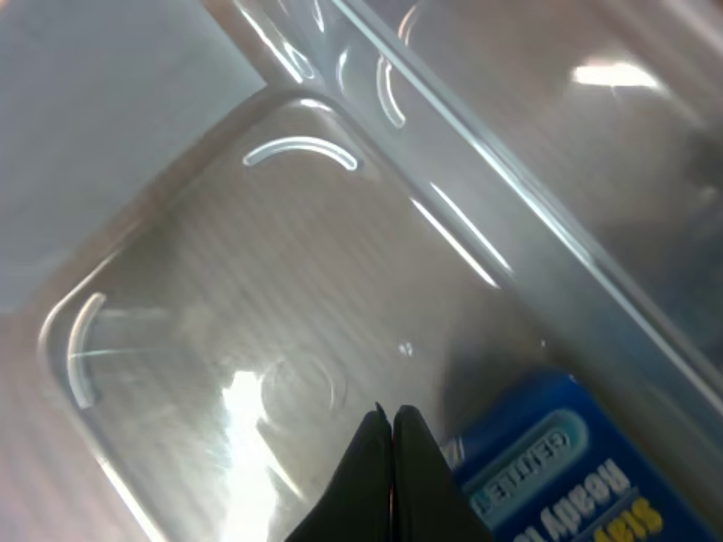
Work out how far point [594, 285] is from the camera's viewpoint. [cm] 11.6 cm
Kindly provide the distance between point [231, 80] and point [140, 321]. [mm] 71 mm
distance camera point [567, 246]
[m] 0.118 m
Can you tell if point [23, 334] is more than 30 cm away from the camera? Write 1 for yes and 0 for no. 0
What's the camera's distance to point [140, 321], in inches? 5.4 in
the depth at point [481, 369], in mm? 120 mm
